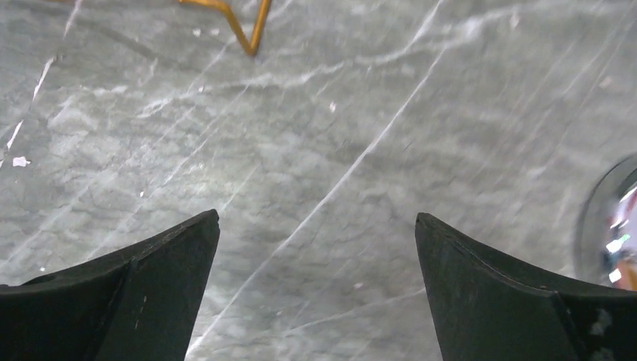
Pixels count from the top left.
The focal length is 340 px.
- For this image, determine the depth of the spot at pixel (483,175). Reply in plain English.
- Depth: 0.210 metres.
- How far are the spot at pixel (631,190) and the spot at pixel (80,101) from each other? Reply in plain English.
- They're about 0.352 metres apart.
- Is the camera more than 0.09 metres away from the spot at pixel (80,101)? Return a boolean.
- True
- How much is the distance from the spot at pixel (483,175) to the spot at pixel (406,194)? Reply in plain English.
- Roughly 0.052 metres.
